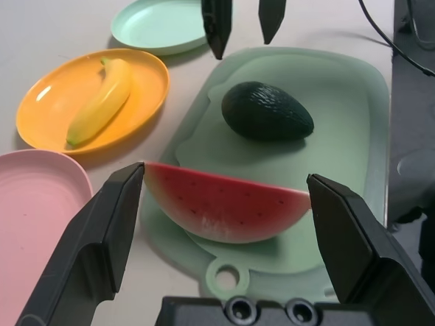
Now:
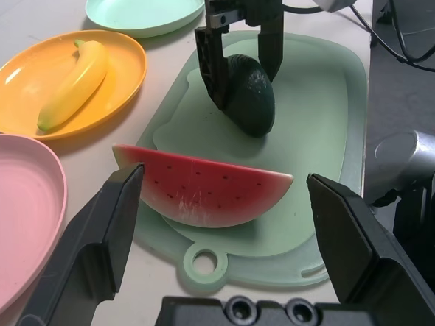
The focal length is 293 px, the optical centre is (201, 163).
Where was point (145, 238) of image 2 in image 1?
[169, 252]
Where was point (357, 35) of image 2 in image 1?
[378, 50]
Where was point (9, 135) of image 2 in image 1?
[40, 150]
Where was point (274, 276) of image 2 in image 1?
[296, 293]
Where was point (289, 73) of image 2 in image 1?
[309, 89]
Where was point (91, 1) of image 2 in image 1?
[116, 21]
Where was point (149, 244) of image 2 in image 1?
[172, 258]
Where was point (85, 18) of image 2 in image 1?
[111, 37]
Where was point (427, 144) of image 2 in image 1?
out of view
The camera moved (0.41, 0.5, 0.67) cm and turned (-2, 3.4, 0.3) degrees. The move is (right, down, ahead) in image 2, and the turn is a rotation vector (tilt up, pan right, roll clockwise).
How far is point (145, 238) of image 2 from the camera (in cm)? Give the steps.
Match in image 1: (169, 252)
Lens distortion: small
Without the rotation = (169, 252) rotated by (2, -3.4, -0.3) degrees = (152, 242)
Disparity in x = 152 - 145 = 7 px, too small to triangulate
Depth by eye ≈ 23.9 cm
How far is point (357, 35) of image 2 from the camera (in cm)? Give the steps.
Match in image 1: (378, 50)
Lens distortion: small
Without the rotation = (378, 50) rotated by (2, -3.4, -0.3) degrees = (357, 41)
Disparity in y = 41 - 35 = 6 px, too small to triangulate
Depth by eye ≈ 37.0 cm
